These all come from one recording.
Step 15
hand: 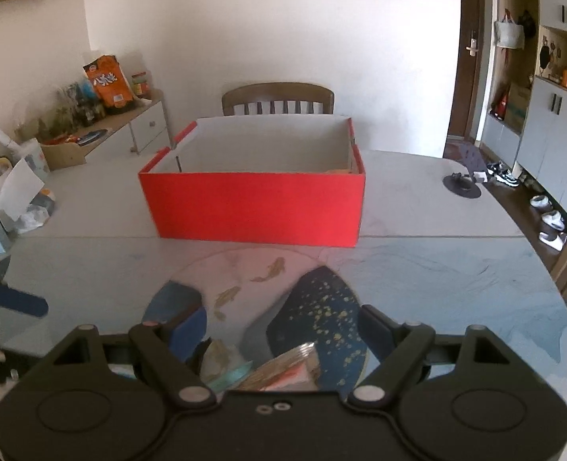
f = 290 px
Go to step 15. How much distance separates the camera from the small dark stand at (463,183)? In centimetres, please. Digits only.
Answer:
48.5
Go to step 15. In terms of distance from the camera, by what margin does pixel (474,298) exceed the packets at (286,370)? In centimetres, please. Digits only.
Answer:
7.5
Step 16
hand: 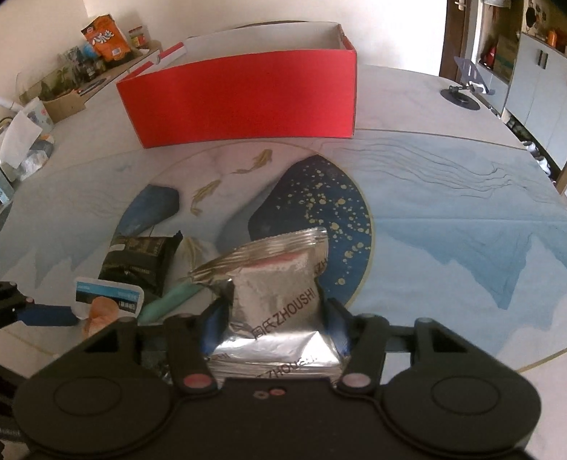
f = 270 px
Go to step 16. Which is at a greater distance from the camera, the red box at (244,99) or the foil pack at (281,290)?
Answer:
red box
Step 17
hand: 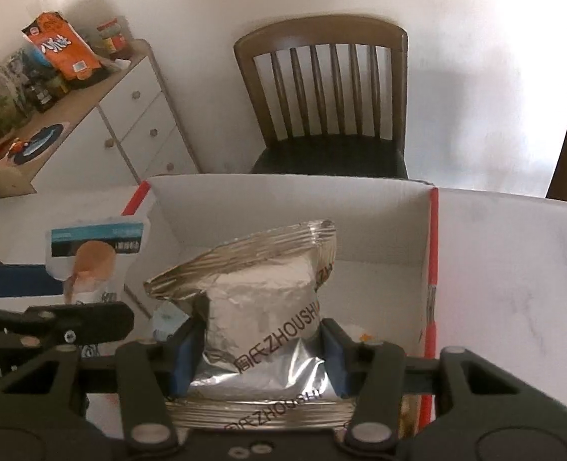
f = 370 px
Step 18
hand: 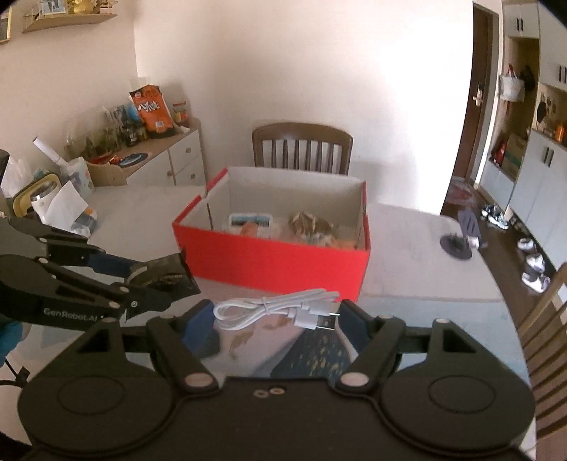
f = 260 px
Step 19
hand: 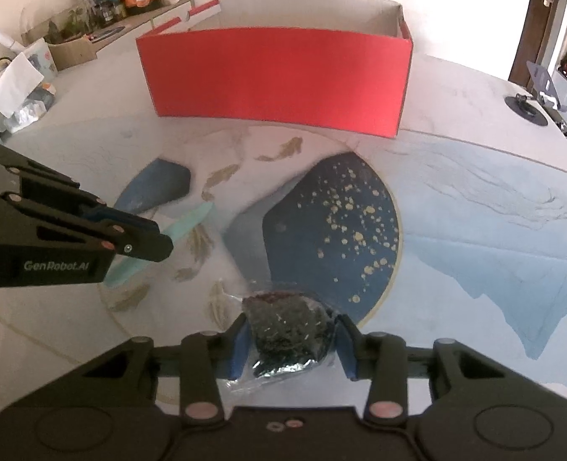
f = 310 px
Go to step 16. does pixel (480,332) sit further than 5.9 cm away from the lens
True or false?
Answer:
True.
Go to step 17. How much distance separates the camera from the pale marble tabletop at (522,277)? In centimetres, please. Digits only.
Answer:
31.9
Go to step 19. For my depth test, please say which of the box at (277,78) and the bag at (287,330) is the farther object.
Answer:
box
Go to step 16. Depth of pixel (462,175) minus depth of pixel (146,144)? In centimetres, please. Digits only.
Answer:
-7.6
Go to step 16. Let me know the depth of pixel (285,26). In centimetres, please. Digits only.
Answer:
34.1
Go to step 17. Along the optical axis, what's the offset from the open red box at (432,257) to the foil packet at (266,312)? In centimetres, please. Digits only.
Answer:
-11.2
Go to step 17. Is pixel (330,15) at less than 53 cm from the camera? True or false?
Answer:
False.
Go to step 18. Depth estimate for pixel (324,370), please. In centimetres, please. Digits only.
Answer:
29.2
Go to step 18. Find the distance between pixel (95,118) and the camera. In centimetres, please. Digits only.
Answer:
78.6
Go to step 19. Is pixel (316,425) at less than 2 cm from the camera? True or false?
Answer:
False.
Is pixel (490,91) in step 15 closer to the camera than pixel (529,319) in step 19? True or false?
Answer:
False.
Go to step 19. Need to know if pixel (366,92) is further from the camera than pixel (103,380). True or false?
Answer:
True.
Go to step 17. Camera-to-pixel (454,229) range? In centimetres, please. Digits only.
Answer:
37.1
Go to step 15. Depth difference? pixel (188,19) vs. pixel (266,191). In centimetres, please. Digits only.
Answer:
58.6
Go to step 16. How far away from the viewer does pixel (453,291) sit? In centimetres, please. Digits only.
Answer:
16.6
